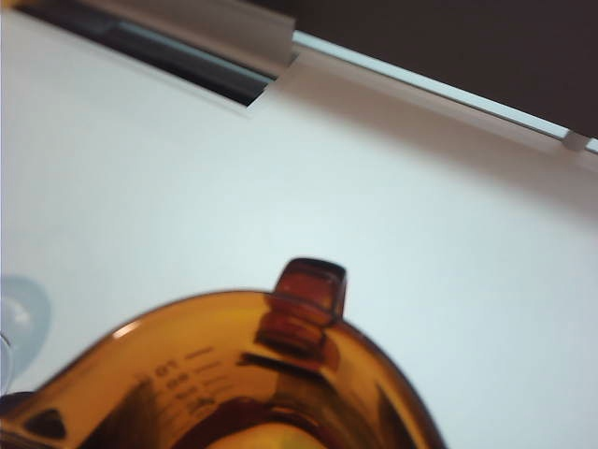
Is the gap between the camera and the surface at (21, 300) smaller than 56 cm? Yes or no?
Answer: yes
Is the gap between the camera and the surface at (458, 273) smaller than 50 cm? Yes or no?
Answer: yes
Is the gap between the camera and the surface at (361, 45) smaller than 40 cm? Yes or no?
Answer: no
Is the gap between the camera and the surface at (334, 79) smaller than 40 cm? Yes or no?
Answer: no
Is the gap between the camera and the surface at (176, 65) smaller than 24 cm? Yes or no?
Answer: no
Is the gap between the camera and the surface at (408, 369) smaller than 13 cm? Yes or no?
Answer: no
